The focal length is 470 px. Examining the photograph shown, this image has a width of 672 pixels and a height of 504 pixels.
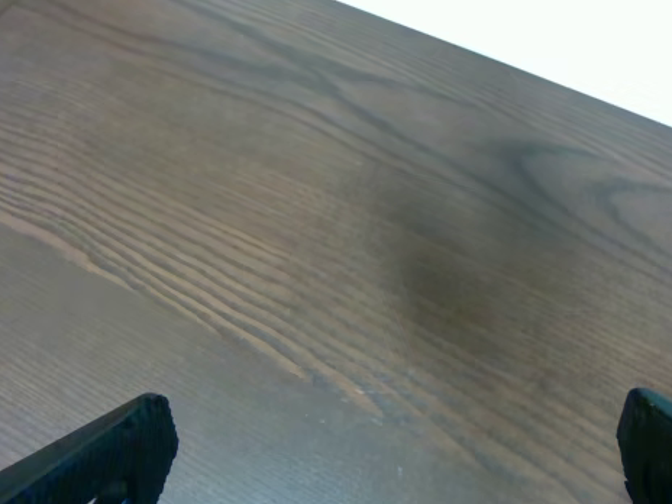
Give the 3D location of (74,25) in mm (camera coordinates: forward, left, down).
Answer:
(500, 262, -229)

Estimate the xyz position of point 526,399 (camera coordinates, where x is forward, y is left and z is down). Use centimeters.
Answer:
(32.8, -13.8, 10.7)

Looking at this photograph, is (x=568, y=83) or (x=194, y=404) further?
(x=568, y=83)

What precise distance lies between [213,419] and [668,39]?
0.450m

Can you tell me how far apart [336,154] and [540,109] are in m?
0.198

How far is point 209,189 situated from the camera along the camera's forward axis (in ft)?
1.360

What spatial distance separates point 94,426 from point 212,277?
0.308 meters

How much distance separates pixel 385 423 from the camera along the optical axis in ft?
1.084

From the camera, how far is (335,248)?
1.262ft

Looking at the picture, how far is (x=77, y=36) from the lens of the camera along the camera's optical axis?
493 millimetres

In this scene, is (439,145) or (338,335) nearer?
(338,335)

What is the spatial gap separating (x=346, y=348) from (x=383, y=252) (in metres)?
0.082

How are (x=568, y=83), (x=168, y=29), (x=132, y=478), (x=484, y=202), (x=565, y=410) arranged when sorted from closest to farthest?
(x=132, y=478) → (x=565, y=410) → (x=484, y=202) → (x=568, y=83) → (x=168, y=29)

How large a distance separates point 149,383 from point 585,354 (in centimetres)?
32.3

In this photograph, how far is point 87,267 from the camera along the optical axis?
1.292ft

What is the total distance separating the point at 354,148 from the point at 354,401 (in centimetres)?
21.7

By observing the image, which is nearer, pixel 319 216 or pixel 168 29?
pixel 319 216

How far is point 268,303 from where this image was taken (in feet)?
1.218

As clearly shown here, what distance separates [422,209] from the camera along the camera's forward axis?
39.3cm

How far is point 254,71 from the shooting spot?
46.2 cm

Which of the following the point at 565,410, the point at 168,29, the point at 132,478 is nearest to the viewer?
the point at 132,478

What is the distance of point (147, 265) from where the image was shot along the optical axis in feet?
1.282

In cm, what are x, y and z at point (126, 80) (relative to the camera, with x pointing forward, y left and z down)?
(46.7, 19.7, -16.3)
